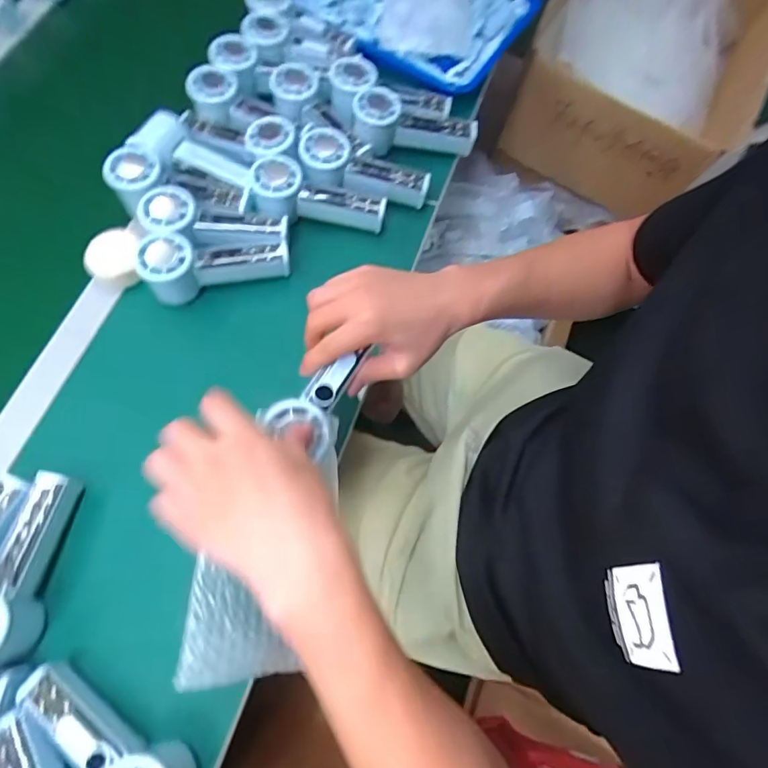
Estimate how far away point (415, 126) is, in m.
0.57
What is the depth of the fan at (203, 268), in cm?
51.1
